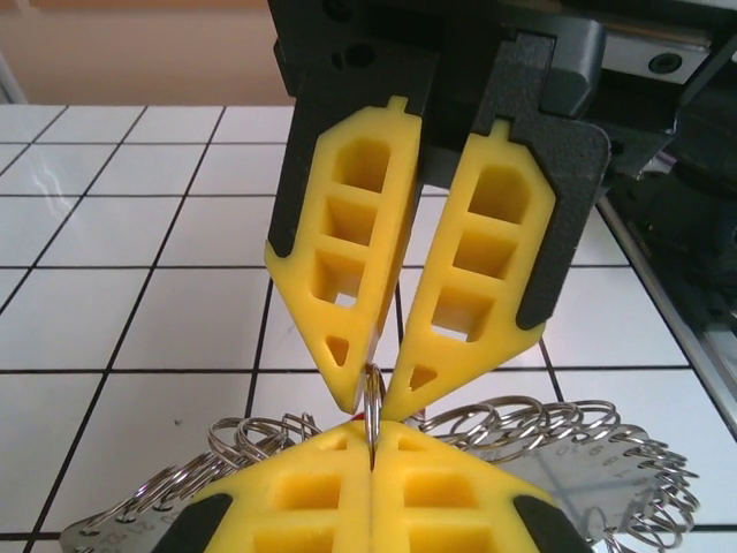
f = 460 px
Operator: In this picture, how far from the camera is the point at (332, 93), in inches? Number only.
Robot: 3.7
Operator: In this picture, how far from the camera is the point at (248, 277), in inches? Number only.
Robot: 14.5
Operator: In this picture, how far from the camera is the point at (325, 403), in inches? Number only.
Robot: 11.4
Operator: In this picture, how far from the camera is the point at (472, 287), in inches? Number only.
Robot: 3.5
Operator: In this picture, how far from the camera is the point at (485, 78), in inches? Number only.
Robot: 3.9
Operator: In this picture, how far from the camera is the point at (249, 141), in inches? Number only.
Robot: 20.4
